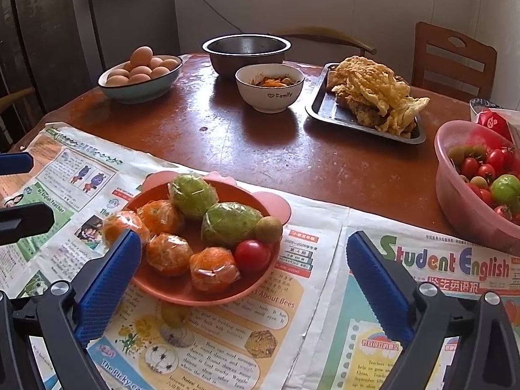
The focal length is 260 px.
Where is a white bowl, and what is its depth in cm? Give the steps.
Position in the image: (266, 100)
Edge pixels: (238, 88), (302, 88)
Size in the image = 302 - 238 = 64 px
Actual size ≈ 10.2 cm
Depth = focal length * actual size / size in the image = 260 * 10.2 / 64 = 41.4 cm
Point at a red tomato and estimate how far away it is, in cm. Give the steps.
Position in the image: (252, 255)
Edge pixels: (234, 256), (270, 256)
Size in the image = 270 - 234 = 36 px
Actual size ≈ 2.9 cm
Depth = focal length * actual size / size in the image = 260 * 2.9 / 36 = 20.9 cm
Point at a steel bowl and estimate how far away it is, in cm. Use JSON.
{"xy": [266, 46], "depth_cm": 58.5}
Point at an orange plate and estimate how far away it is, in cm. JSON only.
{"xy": [178, 290], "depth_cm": 20.0}
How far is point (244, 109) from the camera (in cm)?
44.9
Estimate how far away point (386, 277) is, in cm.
7.7
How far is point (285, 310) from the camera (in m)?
0.191
